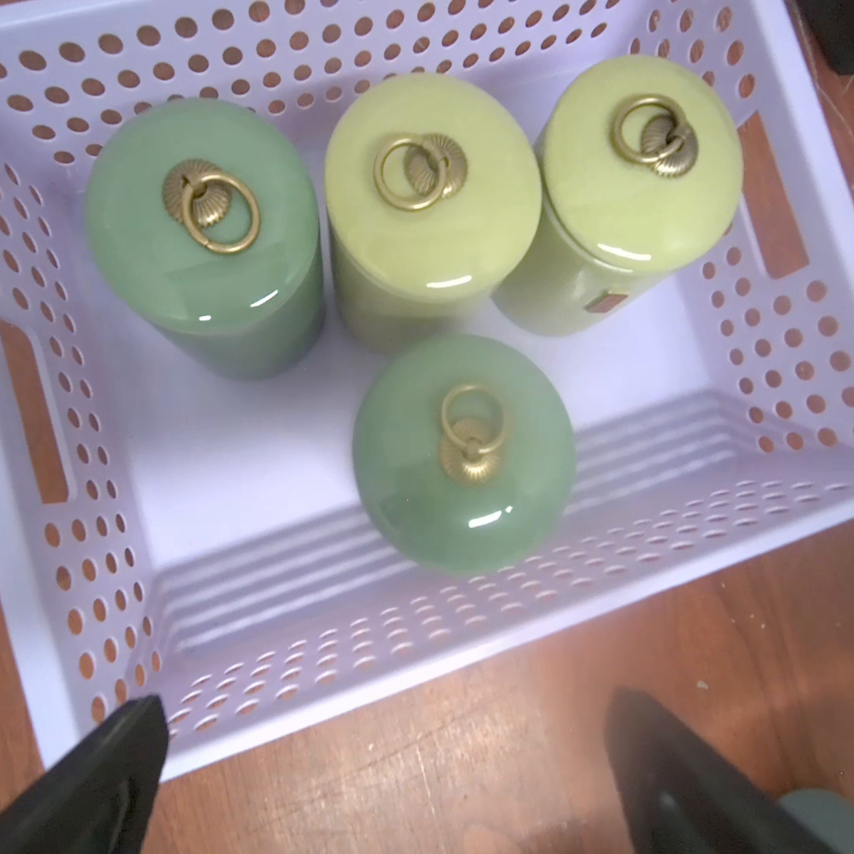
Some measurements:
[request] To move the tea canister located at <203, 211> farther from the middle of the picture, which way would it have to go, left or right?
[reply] left
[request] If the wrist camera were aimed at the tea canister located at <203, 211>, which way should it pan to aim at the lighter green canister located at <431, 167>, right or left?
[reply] right
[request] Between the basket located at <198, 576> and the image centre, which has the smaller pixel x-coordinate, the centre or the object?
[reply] the object
